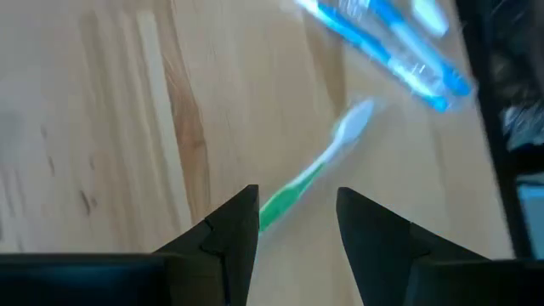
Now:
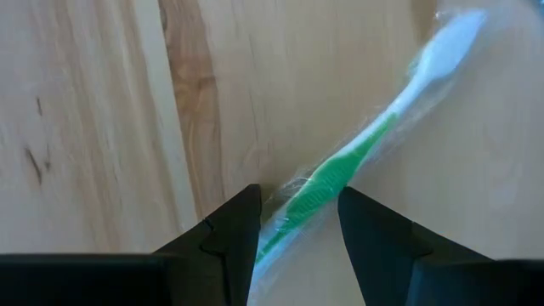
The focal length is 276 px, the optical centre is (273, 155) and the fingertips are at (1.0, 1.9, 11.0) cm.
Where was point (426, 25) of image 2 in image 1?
[340, 106]
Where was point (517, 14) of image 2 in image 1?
[395, 102]
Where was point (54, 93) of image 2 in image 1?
[101, 153]
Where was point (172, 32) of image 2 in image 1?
[177, 116]
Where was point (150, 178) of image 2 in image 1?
[162, 208]
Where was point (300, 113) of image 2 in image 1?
[260, 162]
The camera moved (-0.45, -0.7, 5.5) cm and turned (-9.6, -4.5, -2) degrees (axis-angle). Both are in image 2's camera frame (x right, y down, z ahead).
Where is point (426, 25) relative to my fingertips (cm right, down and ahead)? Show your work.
In image 1: (340, 106)
Lens distortion: small
With the camera's turn undone = (340, 106) rotated by (9.6, 4.5, 2) degrees = (370, 58)
Parallax in x = 370 - 426 = -56 px
Pixels from centre = 370 - 273 = 97 px
Depth = (focal length * move right - pixels from centre * move ahead) / parallax = (276 * (-0.45) - 97 * 5.5) / (-56) = (-124.2 - 533.5) / (-56) = -657.7 / (-56) = 11.7 cm
Right of the camera = (x - centre x) * depth / focal length = (426 - 273) * 11.7 / 276 = 6.5 cm
Down from the camera = (y - centre y) * depth / focal length = (25 - 155) * 11.7 / 276 = -5.5 cm
Offset = (right, down, depth) - fingertips = (6.5, -5.5, 11.7) - (1.0, 1.9, 11.0) = (5.5, -7.4, 0.7) cm
Is that point where the fingertips would close? no
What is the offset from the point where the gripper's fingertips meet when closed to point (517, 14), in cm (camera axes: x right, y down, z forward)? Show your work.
In image 1: (395, 102)
Lens distortion: small
With the camera's turn undone = (395, 102) rotated by (9.6, 4.5, 2) degrees = (431, 54)
Parallax in x = 431 - 517 = -86 px
Pixels from centre = 431 - 273 = 158 px
Depth = (focal length * move right - pixels from centre * move ahead) / parallax = (276 * (-0.45) - 158 * 5.5) / (-86) = (-124.2 - 869) / (-86) = -993.2 / (-86) = 11.5 cm
Right of the camera = (x - centre x) * depth / focal length = (517 - 273) * 11.5 / 276 = 10.2 cm
Down from the camera = (y - centre y) * depth / focal length = (14 - 155) * 11.5 / 276 = -5.9 cm
Offset = (right, down, depth) - fingertips = (10.2, -5.9, 11.5) - (1.0, 1.9, 11.0) = (9.2, -7.8, 0.5) cm
Is that point where the fingertips would close? no
